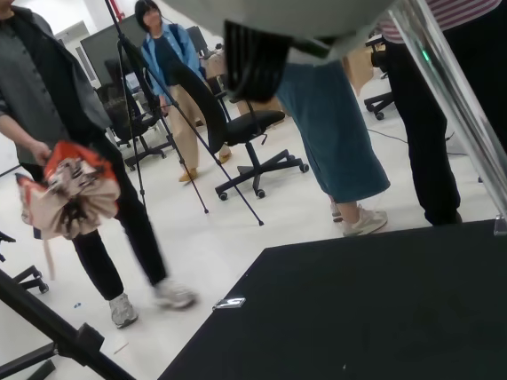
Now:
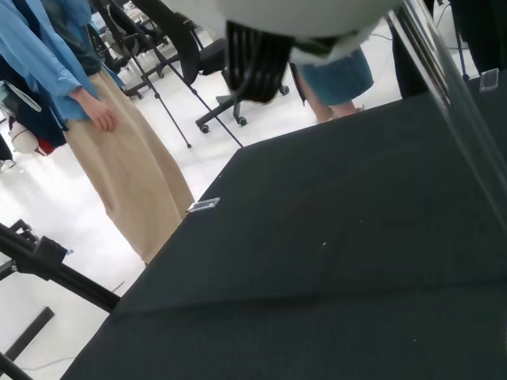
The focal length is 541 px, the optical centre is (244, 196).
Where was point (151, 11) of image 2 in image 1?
[187, 83]
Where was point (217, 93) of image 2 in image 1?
[239, 163]
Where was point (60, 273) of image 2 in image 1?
[98, 362]
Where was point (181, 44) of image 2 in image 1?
[209, 114]
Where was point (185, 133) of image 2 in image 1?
[203, 198]
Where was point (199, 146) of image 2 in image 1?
[216, 213]
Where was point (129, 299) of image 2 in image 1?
out of view
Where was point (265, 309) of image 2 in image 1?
out of view
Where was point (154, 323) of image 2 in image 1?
out of view
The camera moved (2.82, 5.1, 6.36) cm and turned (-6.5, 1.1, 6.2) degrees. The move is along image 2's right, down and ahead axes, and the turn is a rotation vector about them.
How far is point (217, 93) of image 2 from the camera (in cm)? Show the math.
Match in image 1: (239, 163)
Lens distortion: small
Corrected for the turn = (239, 163) rotated by (6.5, -1.1, -6.2) degrees = (222, 102)
Disparity in y = 102 − 93 = 9 px, too small to triangulate
Depth ≈ 423.0 cm
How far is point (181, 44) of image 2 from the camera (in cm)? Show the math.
Match in image 1: (209, 114)
Lens distortion: small
Corrected for the turn = (209, 114) rotated by (6.5, -1.1, -6.2) degrees = (185, 55)
Disparity in y = 55 − 44 = 11 px
Pixels from centre = 55 − 196 = -141 px
Depth = (focal length × move down − pixels from centre × move ahead) / disparity = (541 × 5.1 − (-141) × 6.36) / 11 = (2759.1 − (-896.76)) / 11 = 3655.86 / 11 = 332.4 cm
